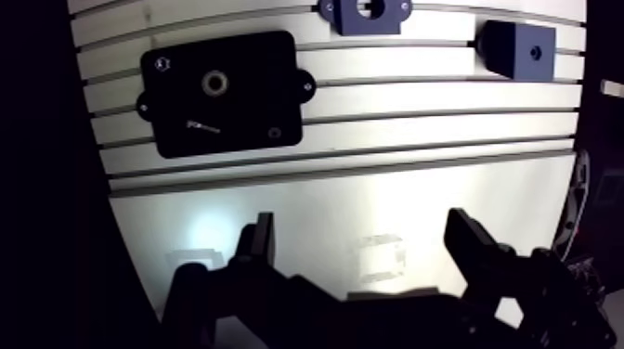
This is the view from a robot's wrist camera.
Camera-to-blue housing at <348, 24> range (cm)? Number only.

39.6

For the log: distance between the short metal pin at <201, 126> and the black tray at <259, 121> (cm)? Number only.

7.7

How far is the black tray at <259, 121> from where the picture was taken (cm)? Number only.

46.1

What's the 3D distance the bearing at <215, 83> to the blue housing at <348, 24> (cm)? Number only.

18.1

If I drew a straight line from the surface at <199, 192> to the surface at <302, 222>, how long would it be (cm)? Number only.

15.8

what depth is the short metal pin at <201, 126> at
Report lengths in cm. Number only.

45.6

